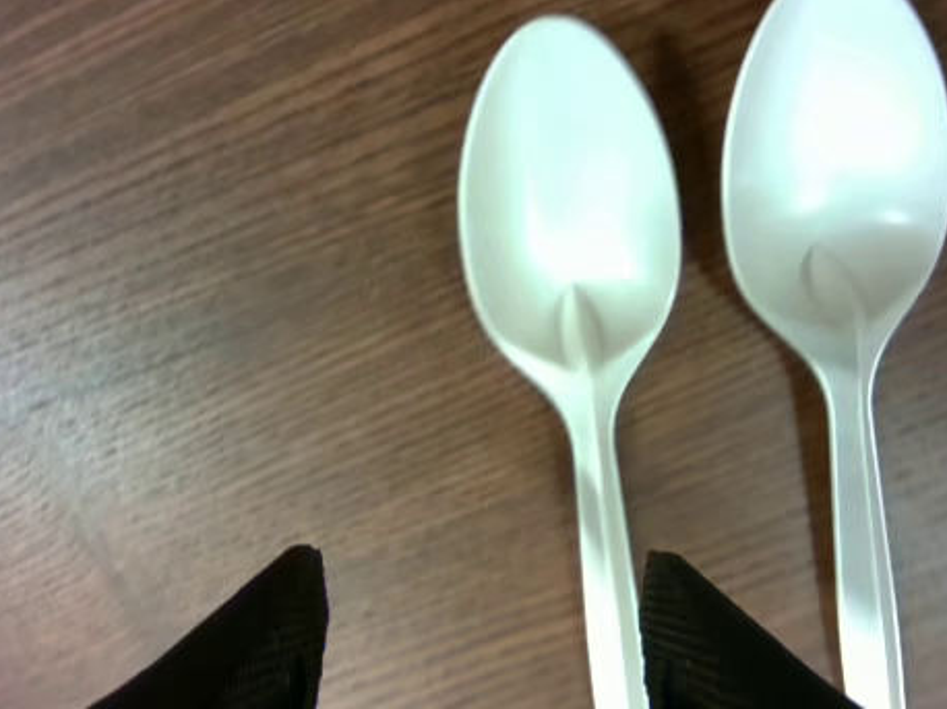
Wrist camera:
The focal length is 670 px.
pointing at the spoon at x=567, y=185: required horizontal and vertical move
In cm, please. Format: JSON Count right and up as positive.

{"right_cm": 1.4, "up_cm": 4.7}

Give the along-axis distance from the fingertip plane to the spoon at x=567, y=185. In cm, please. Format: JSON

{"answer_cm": 4.1}

